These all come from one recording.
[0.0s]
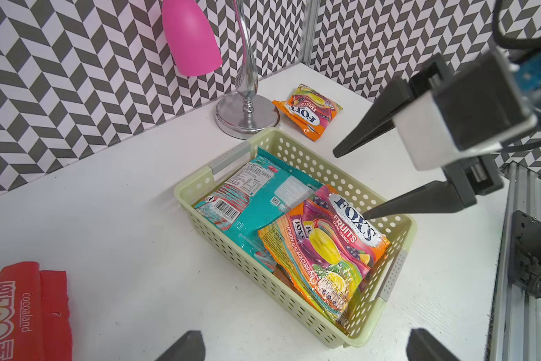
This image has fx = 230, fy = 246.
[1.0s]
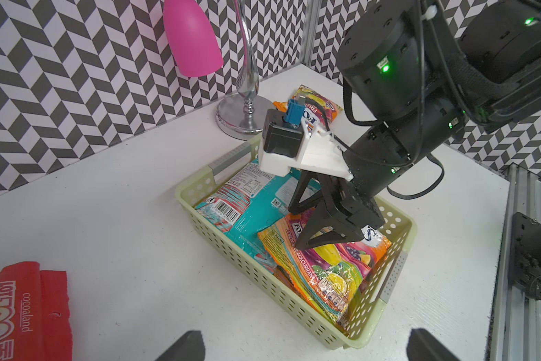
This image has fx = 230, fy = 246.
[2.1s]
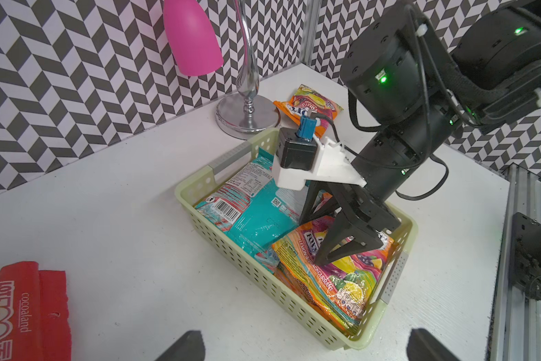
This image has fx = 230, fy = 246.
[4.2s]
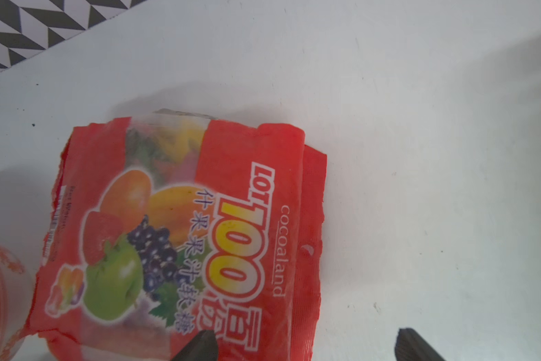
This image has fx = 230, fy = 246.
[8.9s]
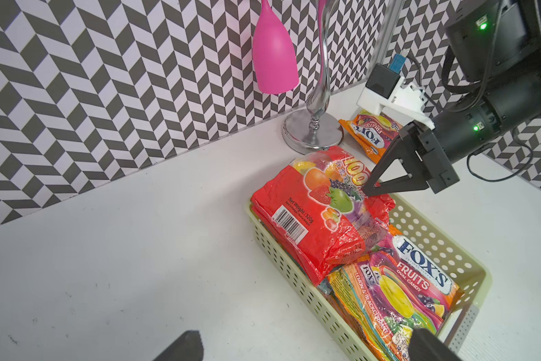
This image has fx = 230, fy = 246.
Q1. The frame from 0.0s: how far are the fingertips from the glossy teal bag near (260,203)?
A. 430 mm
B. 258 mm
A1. B. 258 mm

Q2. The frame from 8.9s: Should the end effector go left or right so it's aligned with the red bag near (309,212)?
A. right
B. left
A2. A. right

